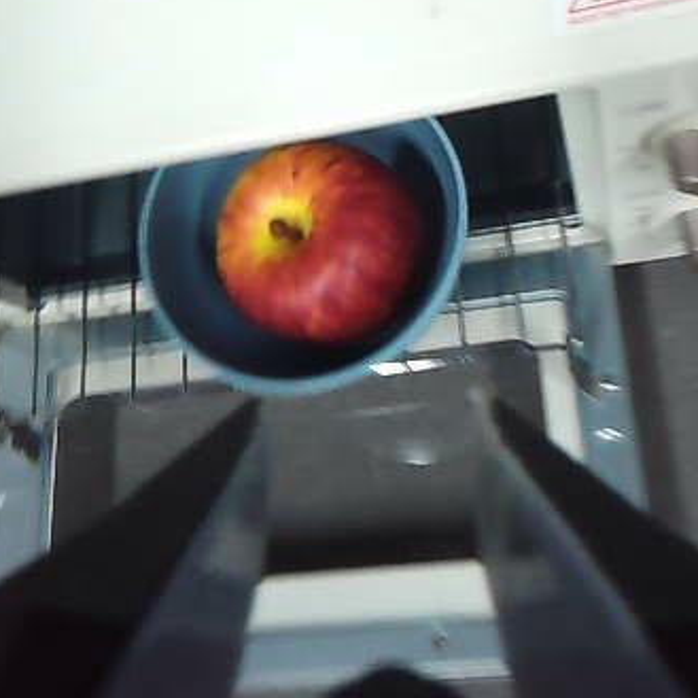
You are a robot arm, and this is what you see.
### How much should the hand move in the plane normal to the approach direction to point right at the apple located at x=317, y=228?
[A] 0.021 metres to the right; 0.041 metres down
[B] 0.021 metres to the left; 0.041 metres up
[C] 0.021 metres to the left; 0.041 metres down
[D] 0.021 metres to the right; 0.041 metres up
[C]

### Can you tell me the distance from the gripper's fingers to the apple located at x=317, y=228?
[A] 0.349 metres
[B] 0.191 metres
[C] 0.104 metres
[B]

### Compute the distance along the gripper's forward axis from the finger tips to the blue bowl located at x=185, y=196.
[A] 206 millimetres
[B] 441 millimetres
[A]

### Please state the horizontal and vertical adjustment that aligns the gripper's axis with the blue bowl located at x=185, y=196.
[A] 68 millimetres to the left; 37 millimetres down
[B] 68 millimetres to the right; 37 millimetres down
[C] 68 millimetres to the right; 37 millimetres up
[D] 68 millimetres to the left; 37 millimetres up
[A]

